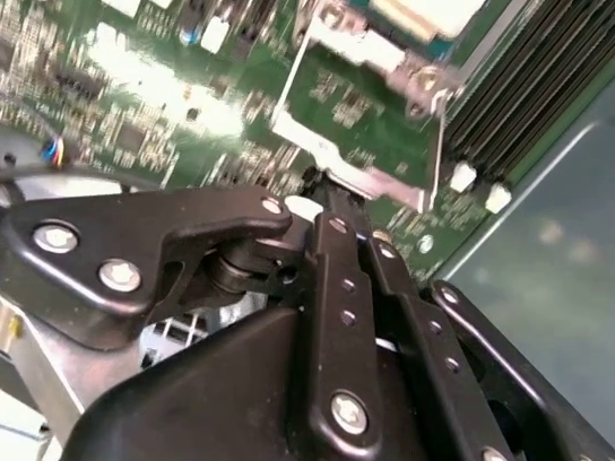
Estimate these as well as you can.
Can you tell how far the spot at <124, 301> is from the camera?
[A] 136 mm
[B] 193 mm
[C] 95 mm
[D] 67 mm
[D] 67 mm
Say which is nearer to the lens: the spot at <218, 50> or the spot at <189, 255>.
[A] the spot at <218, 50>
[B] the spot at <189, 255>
[B] the spot at <189, 255>
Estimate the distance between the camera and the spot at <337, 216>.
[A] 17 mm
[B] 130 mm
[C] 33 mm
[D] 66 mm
[B] 130 mm
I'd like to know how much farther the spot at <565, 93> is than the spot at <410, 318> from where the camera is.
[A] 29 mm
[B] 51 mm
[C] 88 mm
[C] 88 mm
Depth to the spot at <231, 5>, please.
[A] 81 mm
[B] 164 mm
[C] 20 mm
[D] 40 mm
[B] 164 mm
